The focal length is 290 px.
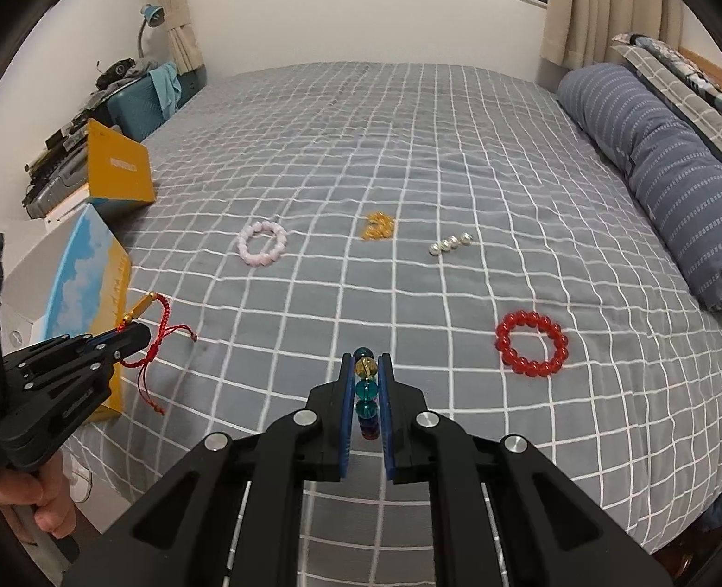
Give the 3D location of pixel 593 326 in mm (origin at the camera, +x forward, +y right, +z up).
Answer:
(231, 250, -35)

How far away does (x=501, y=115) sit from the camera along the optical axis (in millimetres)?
608

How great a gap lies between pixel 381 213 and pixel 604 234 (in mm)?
350

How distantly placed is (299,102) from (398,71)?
15.10 inches

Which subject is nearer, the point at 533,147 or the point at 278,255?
the point at 278,255

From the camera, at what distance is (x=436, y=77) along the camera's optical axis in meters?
0.725

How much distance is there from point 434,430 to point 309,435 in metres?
0.036

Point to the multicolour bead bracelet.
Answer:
(365,390)

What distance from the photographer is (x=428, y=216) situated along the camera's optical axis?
340mm

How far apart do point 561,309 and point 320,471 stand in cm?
28.8

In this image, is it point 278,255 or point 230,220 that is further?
point 230,220

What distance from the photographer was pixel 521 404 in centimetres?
20.3

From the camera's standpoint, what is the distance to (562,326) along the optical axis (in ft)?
0.773

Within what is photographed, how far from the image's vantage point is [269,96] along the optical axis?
0.746 meters

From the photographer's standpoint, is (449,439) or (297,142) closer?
(449,439)

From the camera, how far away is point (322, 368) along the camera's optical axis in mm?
229

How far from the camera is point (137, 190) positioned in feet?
1.178

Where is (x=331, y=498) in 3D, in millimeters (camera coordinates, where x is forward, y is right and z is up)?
(163, -22, -145)
